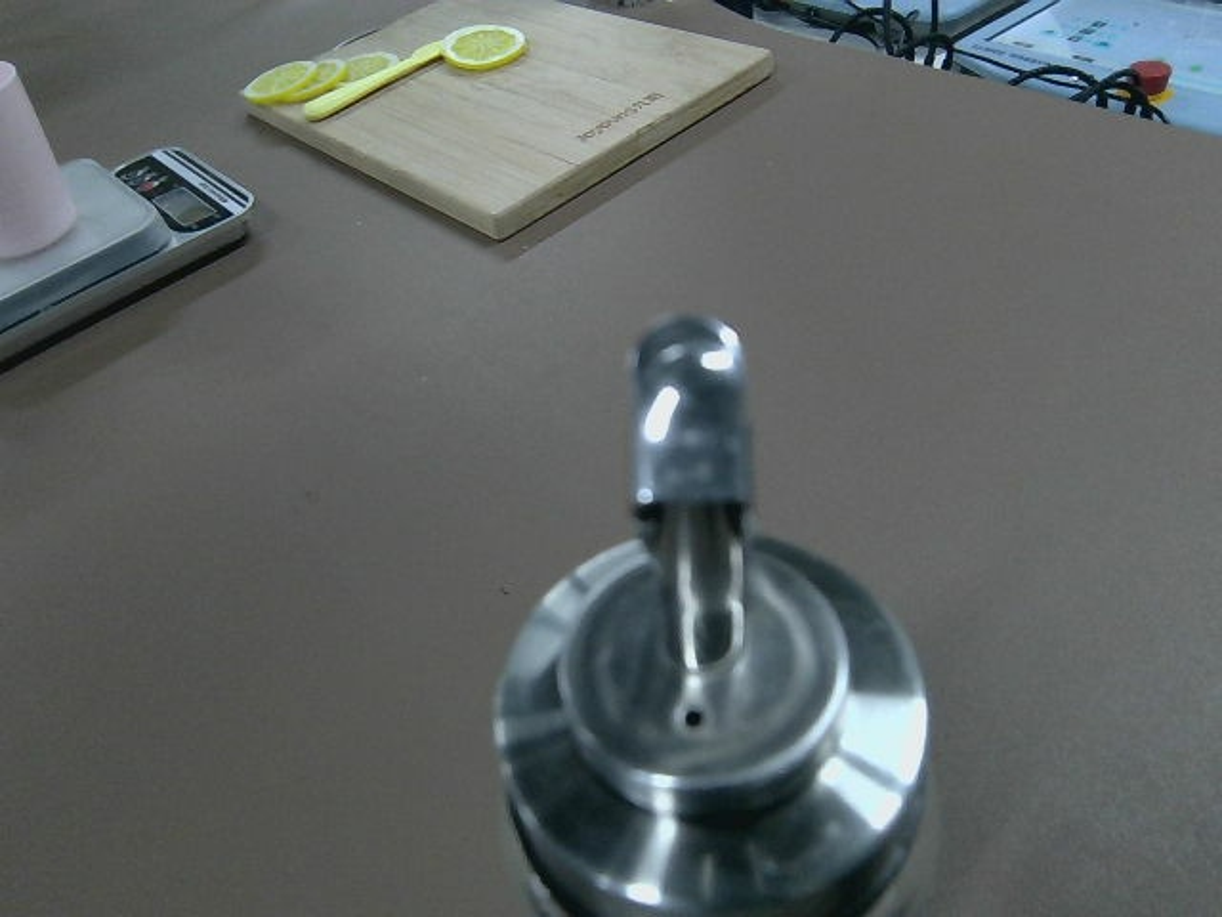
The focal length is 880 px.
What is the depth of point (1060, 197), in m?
0.44
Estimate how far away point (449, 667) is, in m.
0.31
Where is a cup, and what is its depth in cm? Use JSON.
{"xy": [35, 201], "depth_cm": 47.1}
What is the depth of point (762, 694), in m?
0.15
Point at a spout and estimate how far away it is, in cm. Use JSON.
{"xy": [694, 434], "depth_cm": 14.8}
